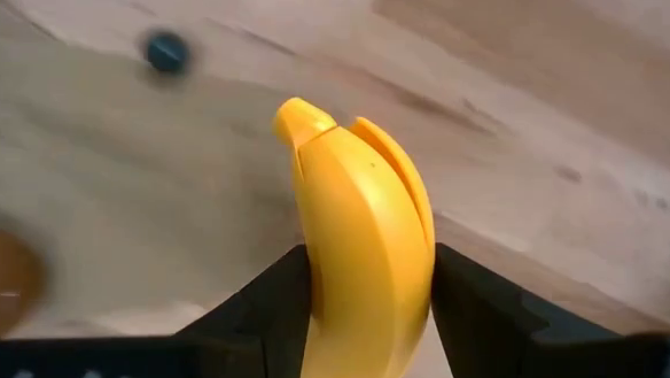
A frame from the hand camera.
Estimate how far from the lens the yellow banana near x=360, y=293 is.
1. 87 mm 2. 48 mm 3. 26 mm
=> 1.
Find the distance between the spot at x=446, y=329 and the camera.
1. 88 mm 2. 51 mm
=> 1.
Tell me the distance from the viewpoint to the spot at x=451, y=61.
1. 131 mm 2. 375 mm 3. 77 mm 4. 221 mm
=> 1.
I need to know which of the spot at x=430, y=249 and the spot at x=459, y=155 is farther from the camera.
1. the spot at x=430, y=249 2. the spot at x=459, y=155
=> 2.
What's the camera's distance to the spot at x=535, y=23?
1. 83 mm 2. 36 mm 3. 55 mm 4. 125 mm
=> 4.
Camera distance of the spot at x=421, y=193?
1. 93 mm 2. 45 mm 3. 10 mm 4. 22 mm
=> 1.
